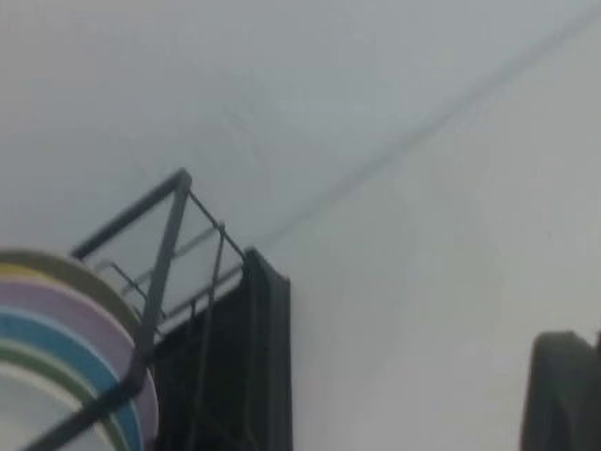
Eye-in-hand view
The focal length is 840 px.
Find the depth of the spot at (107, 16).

Approximately 659 millimeters.

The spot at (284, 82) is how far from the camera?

Approximately 701 millimeters.

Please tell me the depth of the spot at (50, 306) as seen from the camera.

Approximately 524 millimeters.

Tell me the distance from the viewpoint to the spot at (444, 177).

Approximately 666 millimeters.

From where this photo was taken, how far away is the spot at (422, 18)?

Approximately 692 millimeters.

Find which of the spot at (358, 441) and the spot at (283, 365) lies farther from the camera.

The spot at (283, 365).

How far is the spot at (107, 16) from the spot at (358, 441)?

Approximately 387 millimeters.

